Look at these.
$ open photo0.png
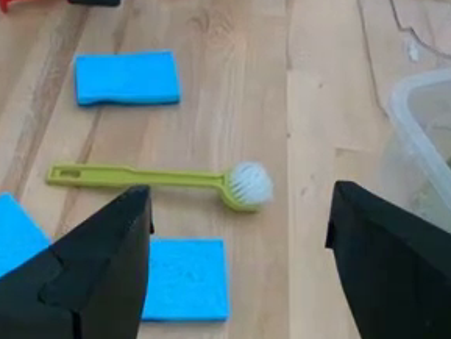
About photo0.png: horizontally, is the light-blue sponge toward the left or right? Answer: Left.
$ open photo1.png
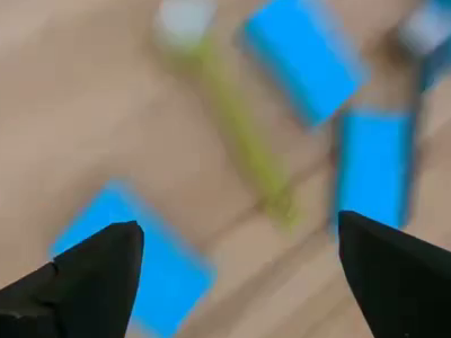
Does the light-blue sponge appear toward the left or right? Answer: Right.
